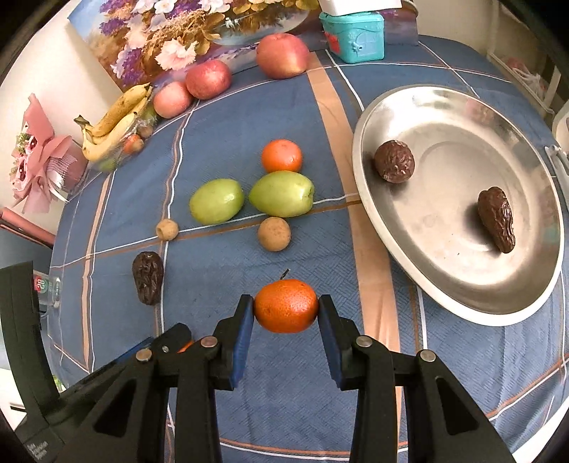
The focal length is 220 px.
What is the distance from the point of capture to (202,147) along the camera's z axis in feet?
0.793

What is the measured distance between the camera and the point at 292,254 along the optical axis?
170mm

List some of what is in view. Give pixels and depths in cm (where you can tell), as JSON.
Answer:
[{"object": "teal box", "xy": [353, 36]}, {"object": "pink bouquet", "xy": [38, 160]}, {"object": "steel plate", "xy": [444, 291], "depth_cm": 10.5}, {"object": "glass mug", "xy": [46, 286]}, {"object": "round dark fruit", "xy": [394, 161], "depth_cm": 13.9}, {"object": "wrinkled dark date", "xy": [496, 218]}]

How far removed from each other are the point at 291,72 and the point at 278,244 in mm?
243

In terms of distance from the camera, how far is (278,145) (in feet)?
0.564

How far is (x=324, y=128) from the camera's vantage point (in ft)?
0.632

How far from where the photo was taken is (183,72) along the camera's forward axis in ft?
0.914

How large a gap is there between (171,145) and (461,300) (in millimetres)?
372

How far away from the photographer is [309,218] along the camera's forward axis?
0.174 metres

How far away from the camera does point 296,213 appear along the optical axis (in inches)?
6.39

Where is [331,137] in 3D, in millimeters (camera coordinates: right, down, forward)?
(46, -103, 189)

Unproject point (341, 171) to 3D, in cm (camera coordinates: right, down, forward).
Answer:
(5.1, -6.4, 17.8)

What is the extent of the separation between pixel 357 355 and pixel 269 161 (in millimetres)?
156

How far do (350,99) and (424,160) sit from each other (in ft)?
0.344

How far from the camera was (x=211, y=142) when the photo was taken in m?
0.238

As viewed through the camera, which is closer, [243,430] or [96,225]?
[243,430]

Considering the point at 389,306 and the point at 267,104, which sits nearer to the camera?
the point at 389,306

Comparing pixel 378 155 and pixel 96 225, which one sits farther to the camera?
pixel 96 225
